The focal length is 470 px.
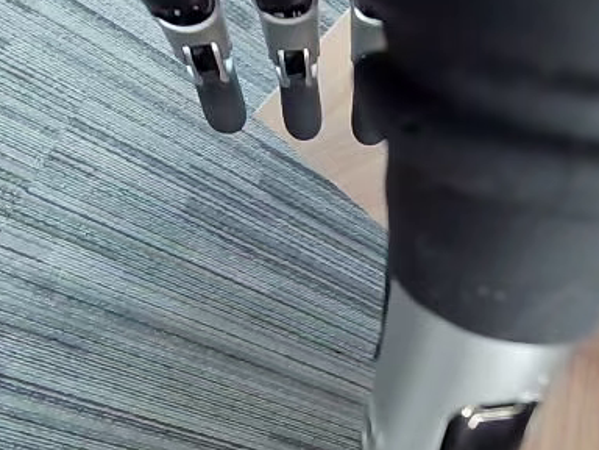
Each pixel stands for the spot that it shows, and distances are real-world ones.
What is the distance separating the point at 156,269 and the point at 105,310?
0.068m

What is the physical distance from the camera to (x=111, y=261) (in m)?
0.563

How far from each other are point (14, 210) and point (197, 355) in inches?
9.86

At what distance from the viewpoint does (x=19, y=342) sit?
20.39 inches

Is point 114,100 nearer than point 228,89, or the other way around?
point 228,89

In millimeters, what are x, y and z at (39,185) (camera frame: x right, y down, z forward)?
(-278, -44, 547)

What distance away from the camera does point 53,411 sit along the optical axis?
520 mm

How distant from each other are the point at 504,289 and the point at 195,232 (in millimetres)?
582

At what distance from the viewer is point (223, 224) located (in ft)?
2.043

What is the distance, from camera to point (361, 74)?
0.052 metres

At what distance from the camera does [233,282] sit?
0.616 m

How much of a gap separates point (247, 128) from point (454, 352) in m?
0.629

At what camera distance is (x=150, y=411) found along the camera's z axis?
1.819 feet

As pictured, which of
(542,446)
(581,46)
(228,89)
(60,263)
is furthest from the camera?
(542,446)

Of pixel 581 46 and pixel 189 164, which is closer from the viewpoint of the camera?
pixel 581 46

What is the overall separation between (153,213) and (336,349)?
0.301m

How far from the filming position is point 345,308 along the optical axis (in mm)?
676

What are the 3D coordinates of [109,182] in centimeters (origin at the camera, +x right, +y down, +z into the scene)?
(-21.7, -5.0, 57.6)

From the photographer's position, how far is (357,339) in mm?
675

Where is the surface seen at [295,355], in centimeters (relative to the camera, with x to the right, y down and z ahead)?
(-0.3, 17.3, 63.4)

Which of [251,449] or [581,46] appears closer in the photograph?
[581,46]

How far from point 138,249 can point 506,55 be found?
0.580 m

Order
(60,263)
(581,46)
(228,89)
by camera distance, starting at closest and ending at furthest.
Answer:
(581,46), (228,89), (60,263)
